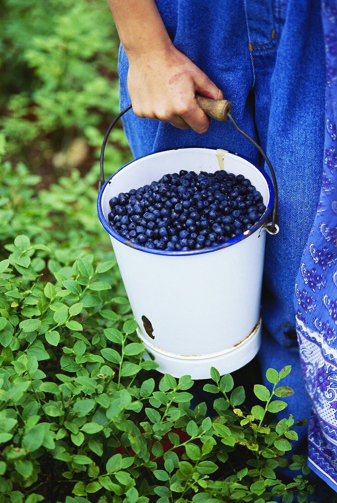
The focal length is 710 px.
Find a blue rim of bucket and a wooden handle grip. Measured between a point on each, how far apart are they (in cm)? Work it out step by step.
Blue rim of bucket: pixel (187, 252), depth ≈ 74.6 cm
Wooden handle grip: pixel (215, 107), depth ≈ 78.4 cm
Difference in the image plane ≈ 16.3 cm
Depth difference = 78.4 - 74.6 = 3.8 cm
Straight-line distance = sqrt(difference in the image plane^2 + depth difference^2) = sqrt(16.3^2 + 3.8^2) = 16.7 cm
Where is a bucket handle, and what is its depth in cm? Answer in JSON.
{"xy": [219, 115], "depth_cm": 78.5}
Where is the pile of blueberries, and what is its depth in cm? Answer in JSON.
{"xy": [187, 211], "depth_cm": 81.2}
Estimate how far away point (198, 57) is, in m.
0.820
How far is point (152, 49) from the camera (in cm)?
78.9
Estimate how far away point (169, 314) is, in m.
0.820
